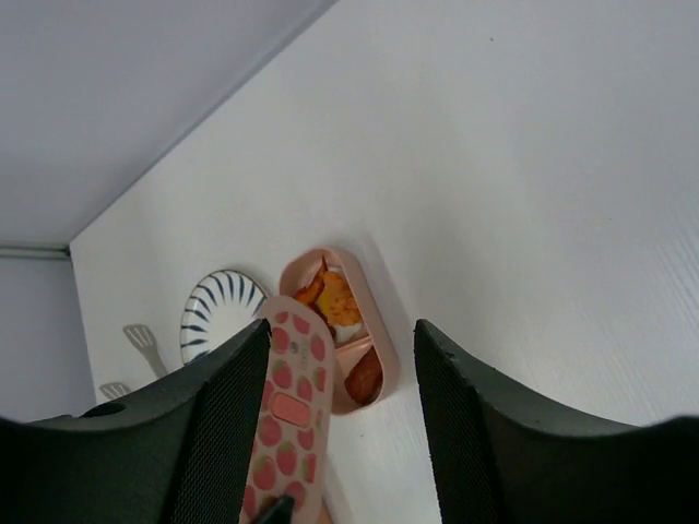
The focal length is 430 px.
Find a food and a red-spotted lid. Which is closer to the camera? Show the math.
Food: pixel (363, 382), depth ≈ 48.1 cm
Red-spotted lid: pixel (287, 463), depth ≈ 32.3 cm
Compare the depths: 32.3 < 48.1
Closer to the camera: red-spotted lid
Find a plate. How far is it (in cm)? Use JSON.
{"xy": [224, 302], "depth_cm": 62.8}
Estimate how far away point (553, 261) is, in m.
0.398
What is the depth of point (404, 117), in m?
0.488
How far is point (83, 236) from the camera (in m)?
0.875
